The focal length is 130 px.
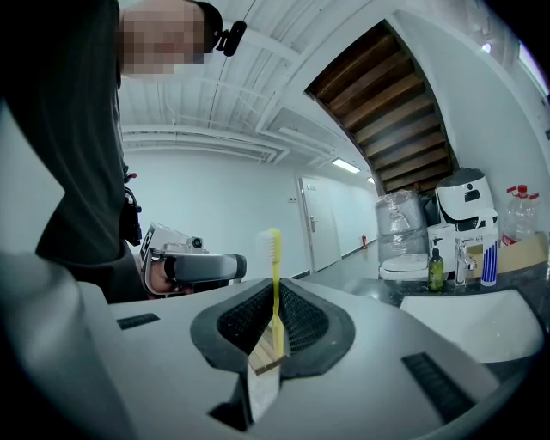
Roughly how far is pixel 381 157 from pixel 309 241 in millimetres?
1954

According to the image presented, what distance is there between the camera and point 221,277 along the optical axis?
0.371ft

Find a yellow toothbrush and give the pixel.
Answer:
(276,283)

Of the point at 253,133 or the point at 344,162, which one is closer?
the point at 253,133

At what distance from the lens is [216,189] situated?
73.35 inches

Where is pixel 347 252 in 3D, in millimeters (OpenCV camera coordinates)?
(1832, 914, 3031)

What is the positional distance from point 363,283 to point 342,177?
370.8cm

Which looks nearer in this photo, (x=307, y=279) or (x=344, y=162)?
(x=307, y=279)

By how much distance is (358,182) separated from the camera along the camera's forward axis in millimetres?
4026

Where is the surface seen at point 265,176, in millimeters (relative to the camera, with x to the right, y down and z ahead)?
(-206, -740, 2325)

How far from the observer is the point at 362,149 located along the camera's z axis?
1.604m

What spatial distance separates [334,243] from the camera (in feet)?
9.354

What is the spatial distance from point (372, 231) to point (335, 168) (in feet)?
8.343

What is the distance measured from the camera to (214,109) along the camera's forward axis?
138.7 cm

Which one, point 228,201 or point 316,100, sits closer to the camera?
point 316,100

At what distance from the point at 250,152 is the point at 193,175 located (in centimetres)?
102.6

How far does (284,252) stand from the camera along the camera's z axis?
87.61 inches

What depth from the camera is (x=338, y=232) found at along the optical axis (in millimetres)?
2977
